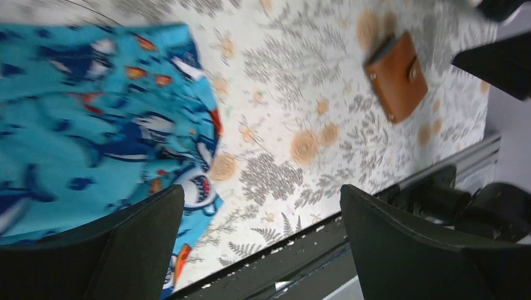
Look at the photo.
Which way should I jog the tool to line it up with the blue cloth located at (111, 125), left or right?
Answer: Hmm, left.
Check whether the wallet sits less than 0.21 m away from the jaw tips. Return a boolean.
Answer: False
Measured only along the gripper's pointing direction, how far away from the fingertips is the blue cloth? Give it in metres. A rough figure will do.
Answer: Looks like 0.04 m.
